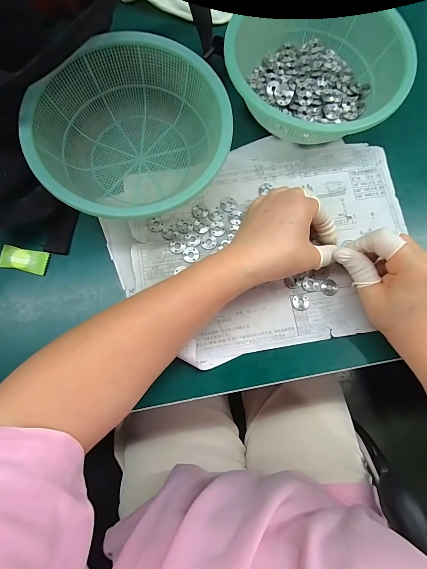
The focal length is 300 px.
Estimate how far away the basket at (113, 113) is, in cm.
29.9
